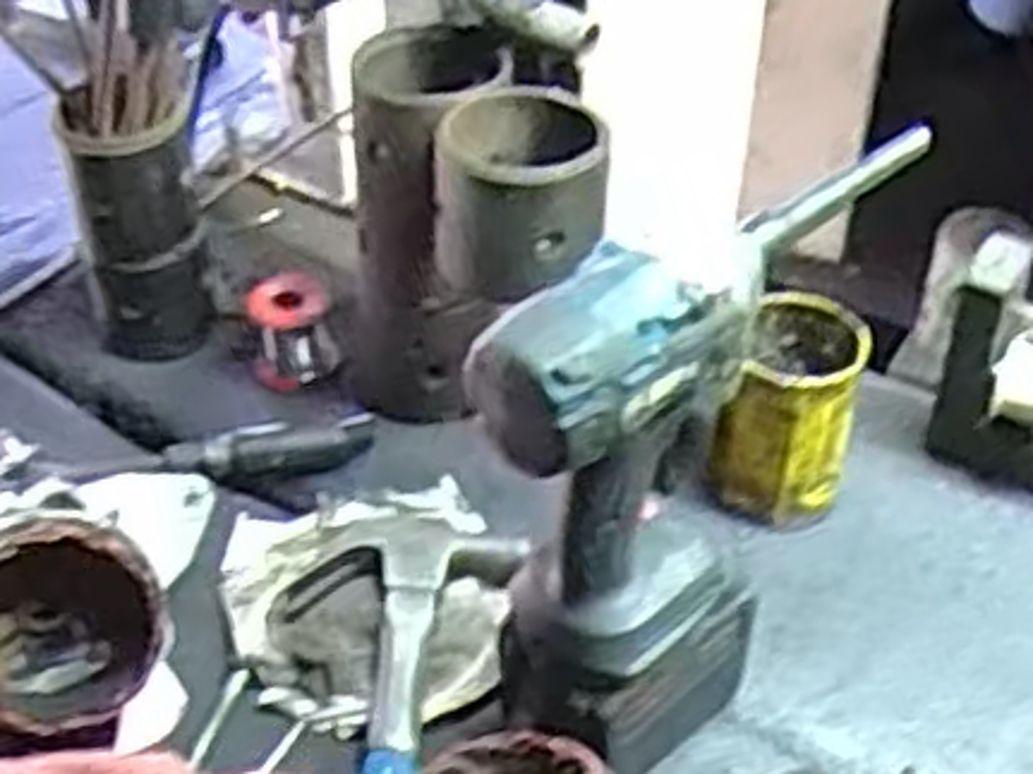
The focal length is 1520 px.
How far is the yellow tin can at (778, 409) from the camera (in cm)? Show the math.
Endpoints: (814, 293), (758, 525)
Real span: about 13.6 cm
Span in pixels = sqrt((814 - 758)^2 + (525 - 293)^2) = 239 px
Distance = focal length * real span / span in pixels = 1520 * 13.6 / 239 = 86.5 cm
